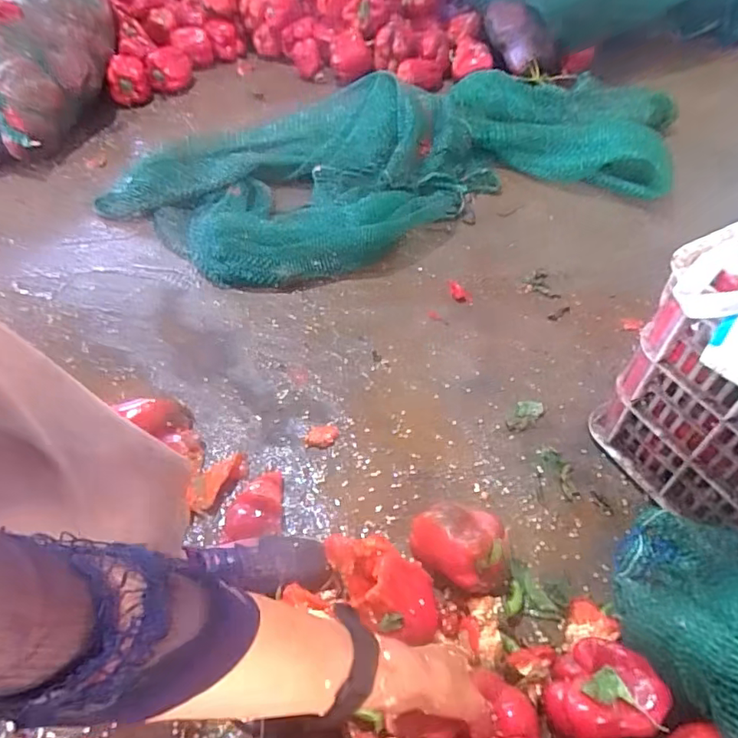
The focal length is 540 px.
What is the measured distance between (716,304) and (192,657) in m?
0.455

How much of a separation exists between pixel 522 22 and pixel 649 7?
1.142ft

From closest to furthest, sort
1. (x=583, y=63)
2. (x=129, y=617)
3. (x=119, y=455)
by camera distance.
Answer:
(x=129, y=617), (x=119, y=455), (x=583, y=63)

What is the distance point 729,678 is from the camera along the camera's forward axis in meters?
0.394

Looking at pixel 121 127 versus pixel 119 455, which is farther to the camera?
pixel 121 127

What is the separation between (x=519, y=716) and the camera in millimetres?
443

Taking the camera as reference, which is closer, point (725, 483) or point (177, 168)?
point (725, 483)

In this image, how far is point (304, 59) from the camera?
1.398 meters

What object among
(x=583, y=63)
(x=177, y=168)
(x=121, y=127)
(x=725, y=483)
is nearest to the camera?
(x=725, y=483)

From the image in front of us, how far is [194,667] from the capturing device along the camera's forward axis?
0.263 m

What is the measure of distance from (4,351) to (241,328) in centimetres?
50.9

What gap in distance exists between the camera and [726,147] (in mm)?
1390

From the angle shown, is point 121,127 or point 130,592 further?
point 121,127

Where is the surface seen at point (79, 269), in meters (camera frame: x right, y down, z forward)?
(-0.501, -0.168, 0.956)

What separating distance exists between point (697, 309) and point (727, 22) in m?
1.466

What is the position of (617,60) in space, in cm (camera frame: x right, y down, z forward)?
(63.8, -78.6, 145.4)

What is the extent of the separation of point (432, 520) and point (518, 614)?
0.140m

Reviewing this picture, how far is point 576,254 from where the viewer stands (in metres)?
0.939

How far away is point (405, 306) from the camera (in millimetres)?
879

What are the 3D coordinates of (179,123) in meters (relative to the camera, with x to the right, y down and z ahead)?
(-0.409, -0.524, 1.214)

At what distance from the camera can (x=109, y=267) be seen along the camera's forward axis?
0.949 meters

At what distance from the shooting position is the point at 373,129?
3.468ft

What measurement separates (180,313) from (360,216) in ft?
1.107
